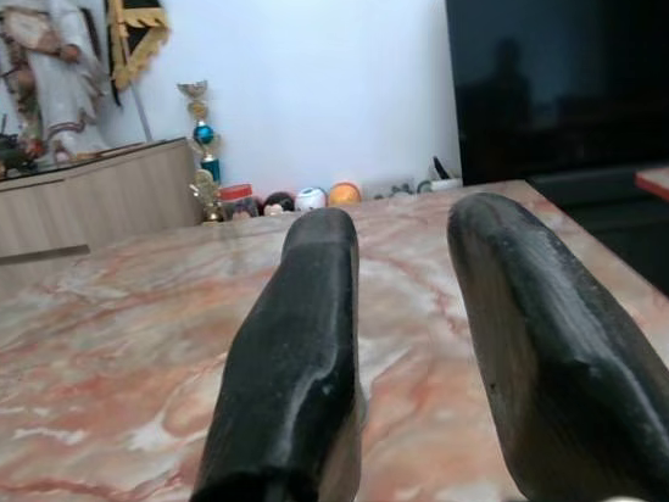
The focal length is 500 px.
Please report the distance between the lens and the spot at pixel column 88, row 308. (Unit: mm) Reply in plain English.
Approximately 667 mm.

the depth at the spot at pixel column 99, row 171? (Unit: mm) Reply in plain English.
1159 mm, roughly.

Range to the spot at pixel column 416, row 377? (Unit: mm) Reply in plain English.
I'd estimate 376 mm.

